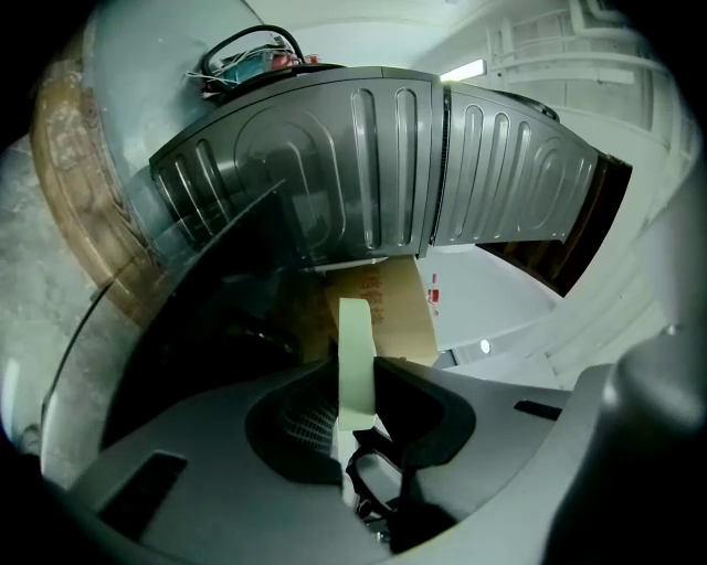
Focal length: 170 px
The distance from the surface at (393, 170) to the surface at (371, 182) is 0.062 metres.
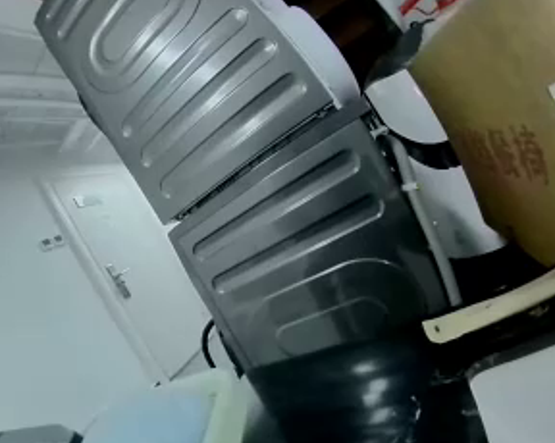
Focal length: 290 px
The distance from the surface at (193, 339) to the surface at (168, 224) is 2.234 metres.
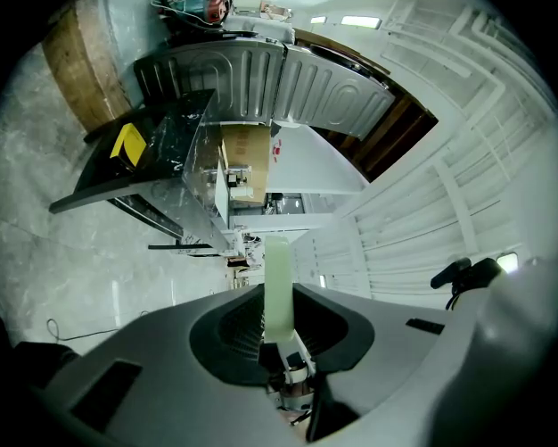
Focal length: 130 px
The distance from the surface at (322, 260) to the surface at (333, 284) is 0.782 metres.
